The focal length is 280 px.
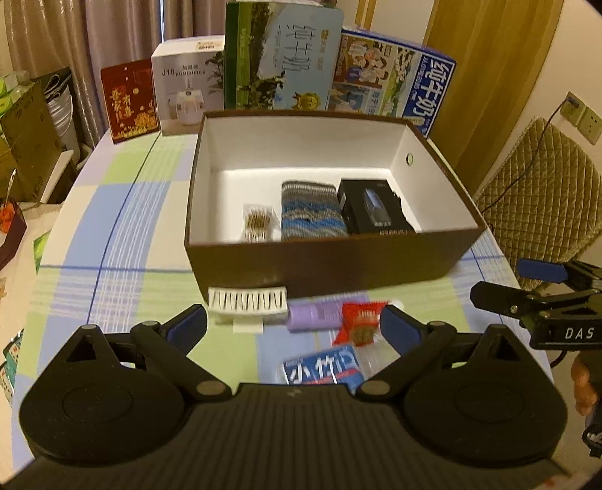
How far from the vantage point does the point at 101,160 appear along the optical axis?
44.7 cm

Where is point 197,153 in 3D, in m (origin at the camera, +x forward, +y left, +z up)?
(0.314, 0.116, 0.103)

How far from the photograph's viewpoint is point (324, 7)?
0.349 m

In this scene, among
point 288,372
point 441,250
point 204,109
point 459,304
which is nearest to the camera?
point 288,372

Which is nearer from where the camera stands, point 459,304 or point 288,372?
point 288,372

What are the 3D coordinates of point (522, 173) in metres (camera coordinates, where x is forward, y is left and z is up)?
(0.663, -0.738, 0.212)

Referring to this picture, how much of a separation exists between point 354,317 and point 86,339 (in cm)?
24.6

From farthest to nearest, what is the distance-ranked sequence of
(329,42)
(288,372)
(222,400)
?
(329,42), (288,372), (222,400)

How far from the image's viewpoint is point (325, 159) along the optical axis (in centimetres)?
47.2

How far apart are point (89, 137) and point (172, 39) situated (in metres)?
0.755

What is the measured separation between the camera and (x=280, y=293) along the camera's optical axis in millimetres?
292

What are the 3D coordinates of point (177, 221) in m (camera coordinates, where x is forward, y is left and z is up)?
(0.385, 0.170, 0.026)

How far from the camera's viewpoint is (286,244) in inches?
9.46

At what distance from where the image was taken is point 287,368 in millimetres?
254

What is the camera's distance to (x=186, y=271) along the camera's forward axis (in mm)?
340

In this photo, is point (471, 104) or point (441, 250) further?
point (471, 104)

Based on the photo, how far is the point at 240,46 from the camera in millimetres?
390

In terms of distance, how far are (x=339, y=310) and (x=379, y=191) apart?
195 mm

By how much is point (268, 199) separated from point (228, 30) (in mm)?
298

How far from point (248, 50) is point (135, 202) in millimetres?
317

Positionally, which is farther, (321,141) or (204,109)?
(204,109)

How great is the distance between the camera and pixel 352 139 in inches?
17.49

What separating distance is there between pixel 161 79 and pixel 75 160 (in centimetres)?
126.5
